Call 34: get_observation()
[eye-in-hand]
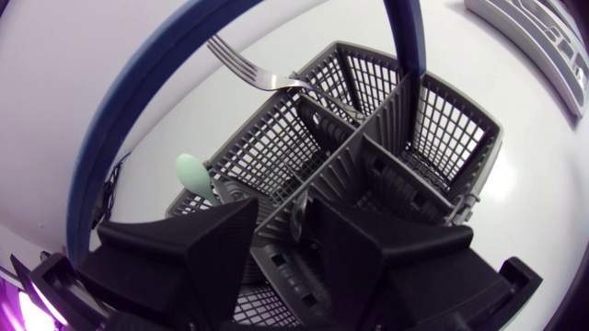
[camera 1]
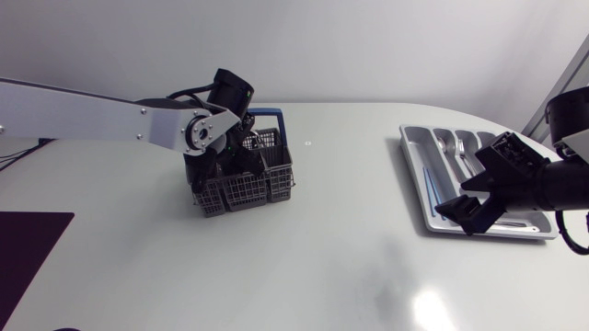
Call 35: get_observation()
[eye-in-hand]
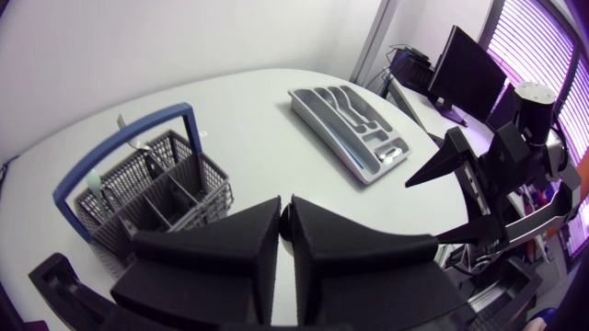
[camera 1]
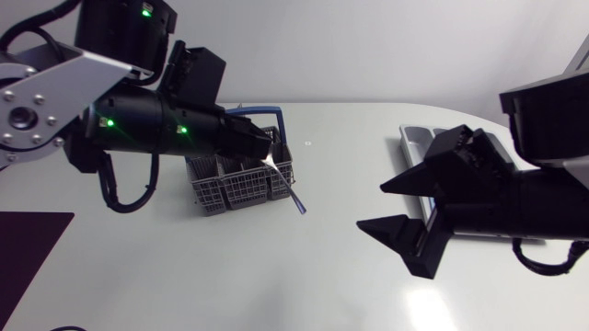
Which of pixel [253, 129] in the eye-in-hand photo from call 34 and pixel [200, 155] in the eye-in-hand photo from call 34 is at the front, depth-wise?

Pixel [253, 129] in the eye-in-hand photo from call 34.

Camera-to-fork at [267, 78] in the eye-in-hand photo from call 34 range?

15 centimetres.

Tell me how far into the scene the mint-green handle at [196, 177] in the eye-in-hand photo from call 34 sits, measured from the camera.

15 centimetres.

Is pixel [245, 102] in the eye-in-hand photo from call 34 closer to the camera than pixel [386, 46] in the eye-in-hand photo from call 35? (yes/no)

Yes.

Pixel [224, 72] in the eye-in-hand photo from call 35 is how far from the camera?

73 centimetres.

